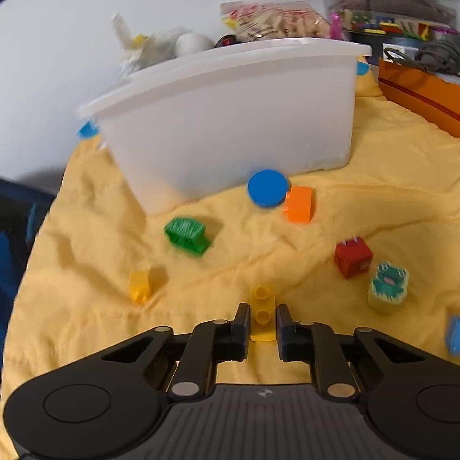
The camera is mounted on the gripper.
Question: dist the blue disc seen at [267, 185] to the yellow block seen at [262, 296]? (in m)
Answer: Approximately 0.13 m.

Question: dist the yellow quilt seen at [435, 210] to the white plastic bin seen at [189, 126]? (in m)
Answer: Approximately 0.24 m.

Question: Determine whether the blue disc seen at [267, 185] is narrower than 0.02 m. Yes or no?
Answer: no

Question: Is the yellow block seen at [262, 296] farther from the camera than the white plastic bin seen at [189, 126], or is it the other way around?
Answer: It would be the white plastic bin.

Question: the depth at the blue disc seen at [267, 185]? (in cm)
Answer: Approximately 25 cm.

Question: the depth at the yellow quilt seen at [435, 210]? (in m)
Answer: Depth: 0.21 m.

